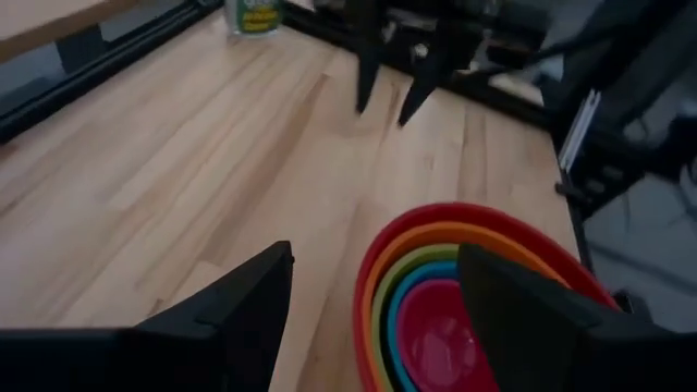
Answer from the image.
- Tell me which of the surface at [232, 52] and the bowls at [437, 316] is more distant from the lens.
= surface at [232, 52]
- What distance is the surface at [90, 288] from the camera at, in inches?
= 12.5
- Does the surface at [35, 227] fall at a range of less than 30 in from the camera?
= Yes.
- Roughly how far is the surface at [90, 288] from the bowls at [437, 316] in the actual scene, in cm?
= 32.5
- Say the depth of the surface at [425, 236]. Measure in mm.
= 341
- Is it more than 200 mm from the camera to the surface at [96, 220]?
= Yes.
